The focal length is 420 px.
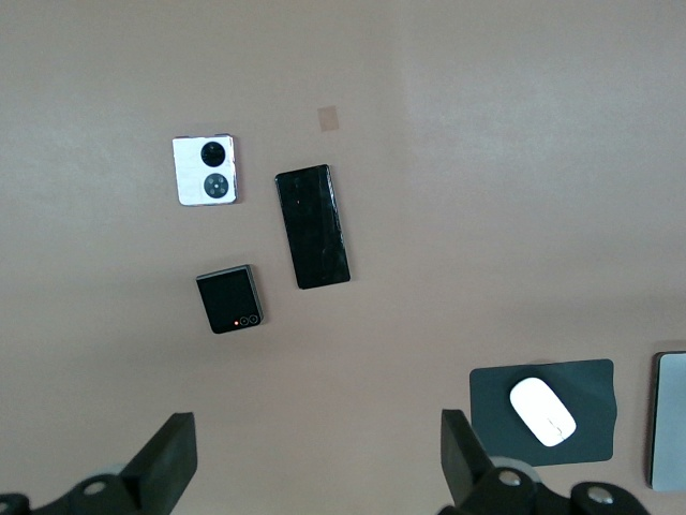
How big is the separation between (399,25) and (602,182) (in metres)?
0.33

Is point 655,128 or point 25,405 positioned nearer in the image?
point 655,128

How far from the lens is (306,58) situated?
520 mm

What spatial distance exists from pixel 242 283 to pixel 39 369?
0.33 meters

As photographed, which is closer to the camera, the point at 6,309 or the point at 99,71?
the point at 99,71

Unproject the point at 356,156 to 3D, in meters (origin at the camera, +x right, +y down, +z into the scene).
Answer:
(0.013, -0.138, 0.540)

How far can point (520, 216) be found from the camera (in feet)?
1.80

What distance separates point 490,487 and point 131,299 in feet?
1.90

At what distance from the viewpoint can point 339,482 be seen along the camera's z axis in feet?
2.02

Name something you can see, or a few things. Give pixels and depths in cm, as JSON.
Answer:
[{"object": "long slim black slab", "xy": [312, 225], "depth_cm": 54.9}, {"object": "squarish black flip phone", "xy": [230, 299], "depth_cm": 55.8}]

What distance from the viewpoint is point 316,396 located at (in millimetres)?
593

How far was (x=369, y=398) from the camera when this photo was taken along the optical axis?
59.3cm

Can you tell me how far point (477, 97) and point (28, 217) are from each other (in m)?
0.61

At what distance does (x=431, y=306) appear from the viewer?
1.873 ft

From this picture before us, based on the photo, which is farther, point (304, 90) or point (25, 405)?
point (25, 405)

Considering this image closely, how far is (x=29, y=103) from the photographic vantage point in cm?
52.9

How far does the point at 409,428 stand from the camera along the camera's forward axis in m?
0.60

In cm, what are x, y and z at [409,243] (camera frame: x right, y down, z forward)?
(8.5, -2.6, 55.8)
